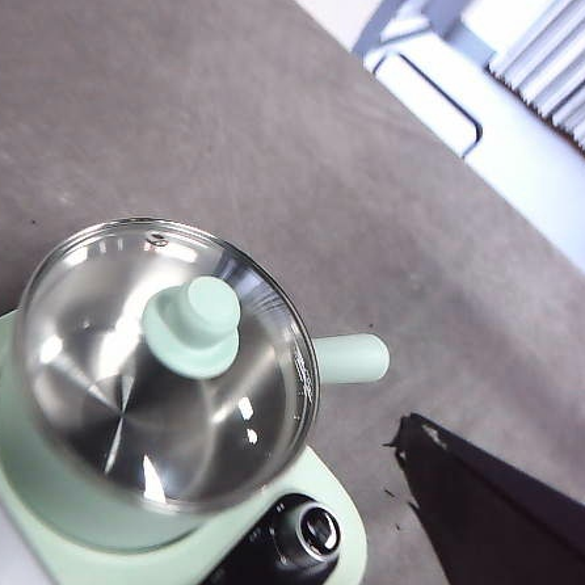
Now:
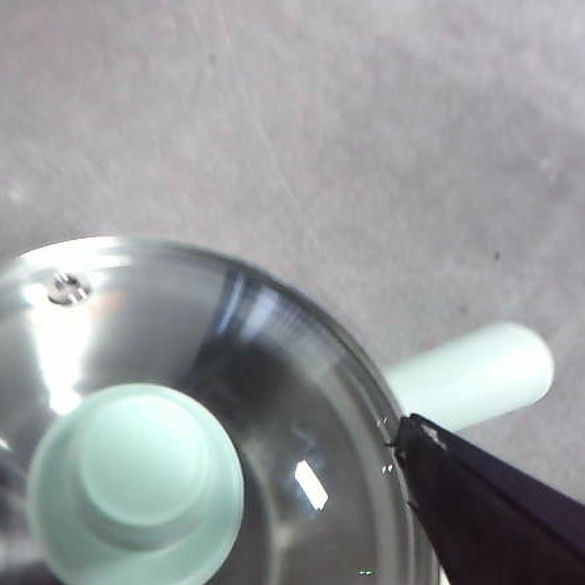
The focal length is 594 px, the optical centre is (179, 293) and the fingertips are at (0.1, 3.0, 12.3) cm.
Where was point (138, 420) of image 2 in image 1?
[211, 285]
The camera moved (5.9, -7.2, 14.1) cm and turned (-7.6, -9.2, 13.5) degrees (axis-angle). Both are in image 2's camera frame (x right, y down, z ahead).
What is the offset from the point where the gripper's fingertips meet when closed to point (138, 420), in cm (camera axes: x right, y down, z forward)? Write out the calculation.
In image 1: (211, 285)
Lens distortion: small
Corrected for the turn = (211, 285) rotated by (7.6, 9.2, -13.5) degrees = (296, 186)
Disparity in y = 186 - 420 = -234 px
Pixels from centre = 186 - 293 = -107 px
Depth = (focal length * move down - pixels from centre * move ahead) / disparity = (594 * (-7.2) - (-107) * 14.1) / (-234) = (-4276.8 - (-1508.7)) / (-234) = -2768.1 / (-234) = 11.8 cm
Right of the camera = (x - centre x) * depth / focal length = (138 - 179) * 11.8 / 594 = -0.8 cm
Down from the camera = (y - centre y) * depth / focal length = (420 - 293) * 11.8 / 594 = 2.5 cm
Offset = (right, down, depth) - fingertips = (-0.8, 2.5, 11.8) - (0.1, 3.0, 12.3) = (-0.9, -0.5, -0.5) cm
Would the fingertips close on that exact spot? yes
